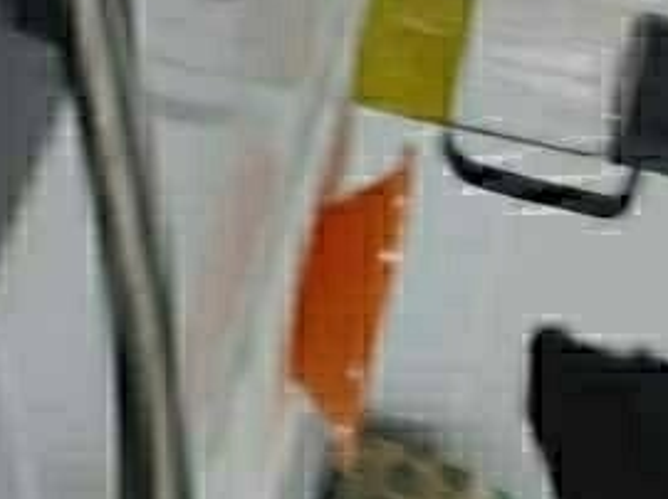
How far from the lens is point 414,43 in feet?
2.76

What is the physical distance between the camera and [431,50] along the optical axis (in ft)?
2.76

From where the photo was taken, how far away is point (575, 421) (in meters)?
0.12

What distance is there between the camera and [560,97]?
2.764 ft

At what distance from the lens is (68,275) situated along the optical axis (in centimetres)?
38.5

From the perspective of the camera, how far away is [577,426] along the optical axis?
11.7 centimetres

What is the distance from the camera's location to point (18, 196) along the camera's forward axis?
0.32m
